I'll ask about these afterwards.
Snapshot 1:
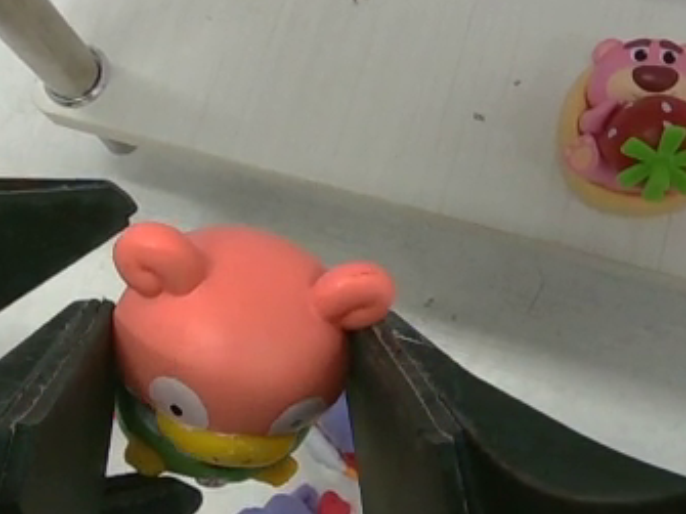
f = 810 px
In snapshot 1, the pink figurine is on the left.
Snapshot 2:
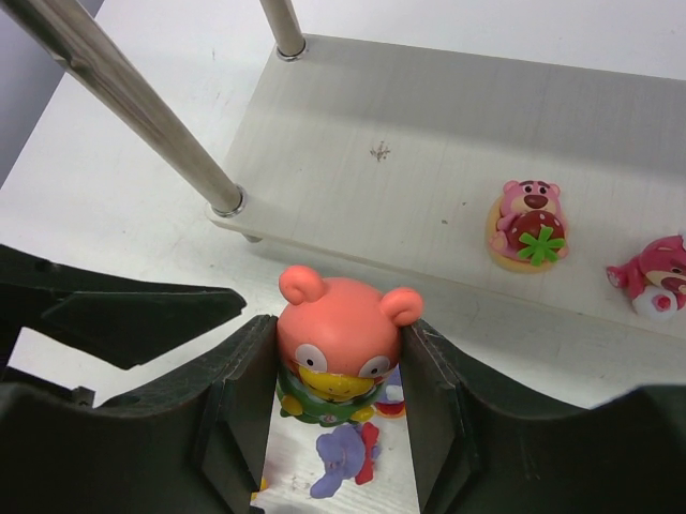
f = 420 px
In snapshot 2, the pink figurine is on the right.
